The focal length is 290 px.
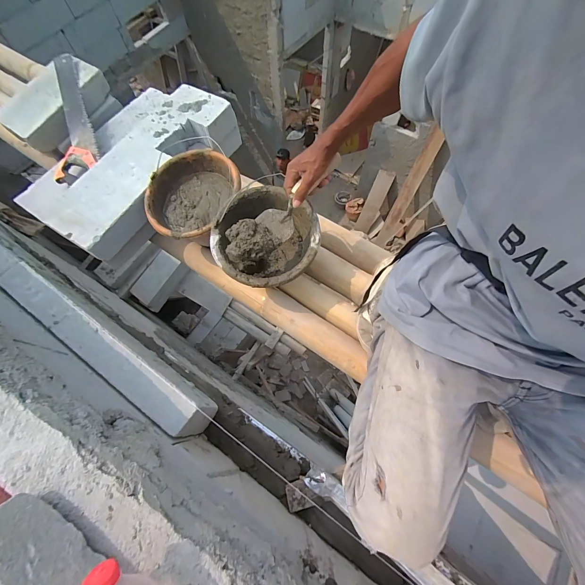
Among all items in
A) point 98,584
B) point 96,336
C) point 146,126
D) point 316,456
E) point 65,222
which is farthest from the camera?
point 316,456

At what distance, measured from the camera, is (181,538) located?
0.36 meters

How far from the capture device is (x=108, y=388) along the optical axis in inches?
22.70

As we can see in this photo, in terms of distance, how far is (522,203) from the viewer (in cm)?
21.4

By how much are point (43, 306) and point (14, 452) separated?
1.355 feet

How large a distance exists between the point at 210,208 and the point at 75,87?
653 millimetres

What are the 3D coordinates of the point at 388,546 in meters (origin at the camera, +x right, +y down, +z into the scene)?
(0.122, 0.322, 0.364)

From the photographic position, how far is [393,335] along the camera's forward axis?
0.47m

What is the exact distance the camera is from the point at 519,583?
3.173 ft

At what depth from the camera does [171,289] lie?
223.9 centimetres

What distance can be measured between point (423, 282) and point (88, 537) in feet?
1.77

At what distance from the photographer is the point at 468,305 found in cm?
37.2

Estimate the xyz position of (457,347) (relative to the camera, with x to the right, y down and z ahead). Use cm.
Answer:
(22.1, 7.4, 38.5)

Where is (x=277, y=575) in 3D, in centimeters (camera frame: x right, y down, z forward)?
(-2.1, 38.7, 39.3)

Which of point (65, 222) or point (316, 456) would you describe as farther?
point (316, 456)

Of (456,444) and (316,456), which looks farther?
(316,456)

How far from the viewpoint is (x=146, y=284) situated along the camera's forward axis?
2257 millimetres

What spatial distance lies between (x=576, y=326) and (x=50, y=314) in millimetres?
908

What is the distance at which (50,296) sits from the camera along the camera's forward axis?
2.222 feet

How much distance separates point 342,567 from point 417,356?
0.47 metres

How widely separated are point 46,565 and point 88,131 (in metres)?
1.05

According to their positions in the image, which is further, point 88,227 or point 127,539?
point 88,227

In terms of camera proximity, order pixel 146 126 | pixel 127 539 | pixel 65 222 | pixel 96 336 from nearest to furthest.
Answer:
pixel 127 539, pixel 96 336, pixel 65 222, pixel 146 126
